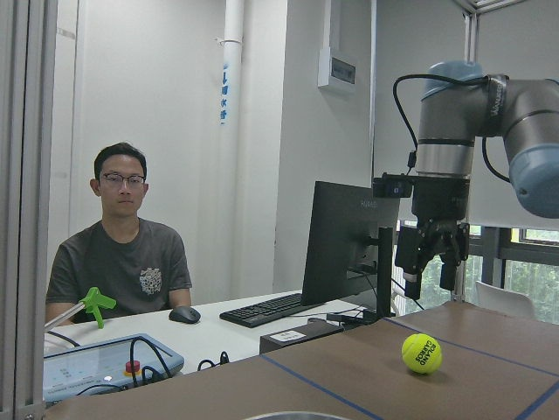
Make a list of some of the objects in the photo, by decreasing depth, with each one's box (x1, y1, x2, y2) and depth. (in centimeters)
white electrical box: [318, 46, 356, 94], 264.2 cm
white pipe: [323, 0, 341, 50], 263.3 cm
white pipe: [215, 0, 245, 295], 262.3 cm
white chair: [476, 281, 535, 319], 179.5 cm
black keyboard: [219, 293, 321, 328], 134.9 cm
black computer mouse: [169, 305, 201, 324], 126.8 cm
green plastic clamp: [79, 287, 116, 329], 114.3 cm
black computer monitor: [301, 181, 399, 317], 113.5 cm
black box: [259, 320, 344, 354], 104.6 cm
yellow tennis ball: [402, 333, 442, 374], 70.8 cm

